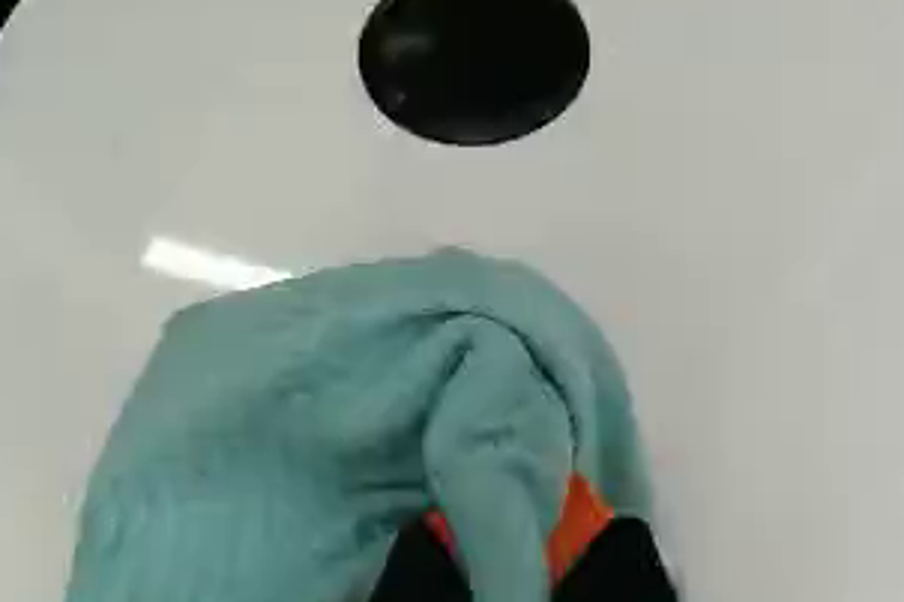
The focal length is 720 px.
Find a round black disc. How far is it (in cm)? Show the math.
Position in the image: (471, 49)
Edge pixels: (360, 55), (588, 55)
Apparent size = 588 - 360 = 228 px
Physical size: about 8.8 cm
Distance from the camera = focal length * physical size / apparent size = 720 * 8.8 / 228 = 27.8 cm
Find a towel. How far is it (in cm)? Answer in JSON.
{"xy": [324, 408], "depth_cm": 19.6}
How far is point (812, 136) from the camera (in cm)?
26.3
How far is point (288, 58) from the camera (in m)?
0.278
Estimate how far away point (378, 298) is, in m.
0.194
